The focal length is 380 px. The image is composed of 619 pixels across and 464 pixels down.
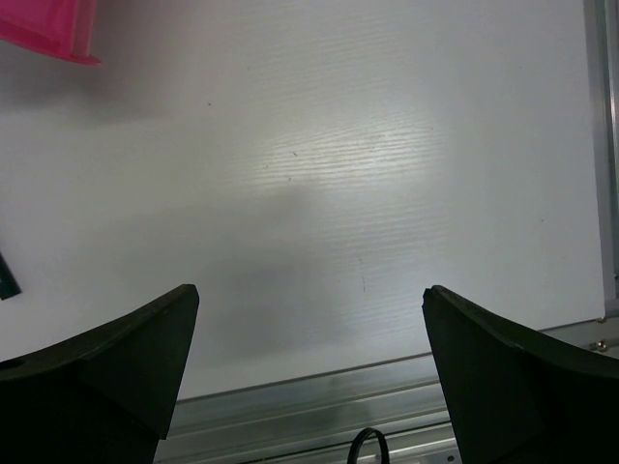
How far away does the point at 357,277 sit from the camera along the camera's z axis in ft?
1.056

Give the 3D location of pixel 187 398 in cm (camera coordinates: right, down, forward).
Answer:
(-11.2, 14.0, 32.6)

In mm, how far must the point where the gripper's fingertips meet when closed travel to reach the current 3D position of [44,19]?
170

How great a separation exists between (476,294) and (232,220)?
0.218m

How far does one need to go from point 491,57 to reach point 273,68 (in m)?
0.178

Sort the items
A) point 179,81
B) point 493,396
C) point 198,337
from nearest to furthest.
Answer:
point 493,396, point 179,81, point 198,337

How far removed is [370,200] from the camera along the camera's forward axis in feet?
1.033

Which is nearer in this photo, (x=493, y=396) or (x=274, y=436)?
(x=493, y=396)

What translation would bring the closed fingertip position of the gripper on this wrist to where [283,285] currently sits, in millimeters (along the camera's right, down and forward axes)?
(-24, 19, 170)

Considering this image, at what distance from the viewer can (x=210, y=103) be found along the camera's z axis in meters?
0.297

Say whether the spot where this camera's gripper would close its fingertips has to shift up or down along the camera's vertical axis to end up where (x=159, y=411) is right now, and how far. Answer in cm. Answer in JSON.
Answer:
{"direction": "down", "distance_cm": 3.0}

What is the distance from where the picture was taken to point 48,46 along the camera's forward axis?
0.170 meters

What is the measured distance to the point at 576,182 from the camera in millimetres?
324

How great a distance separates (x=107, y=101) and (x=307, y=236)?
0.614 feet

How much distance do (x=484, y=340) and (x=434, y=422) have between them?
0.292 m

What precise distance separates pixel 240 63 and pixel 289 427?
1.015 ft

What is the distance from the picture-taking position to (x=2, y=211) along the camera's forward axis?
296 millimetres

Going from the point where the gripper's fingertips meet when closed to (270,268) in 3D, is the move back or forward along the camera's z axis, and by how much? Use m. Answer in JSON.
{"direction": "forward", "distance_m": 0.167}

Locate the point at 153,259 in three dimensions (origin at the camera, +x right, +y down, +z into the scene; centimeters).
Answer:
(-13.3, 1.9, 30.9)

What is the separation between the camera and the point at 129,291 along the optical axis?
311mm

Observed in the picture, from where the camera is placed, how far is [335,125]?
305 millimetres

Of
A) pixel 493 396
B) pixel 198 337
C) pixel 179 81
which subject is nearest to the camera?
pixel 493 396

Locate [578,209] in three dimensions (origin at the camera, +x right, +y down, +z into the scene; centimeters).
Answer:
(22.8, -2.4, 32.7)

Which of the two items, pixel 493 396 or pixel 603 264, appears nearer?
pixel 493 396

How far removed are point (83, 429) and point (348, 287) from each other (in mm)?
258

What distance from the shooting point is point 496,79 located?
0.309m
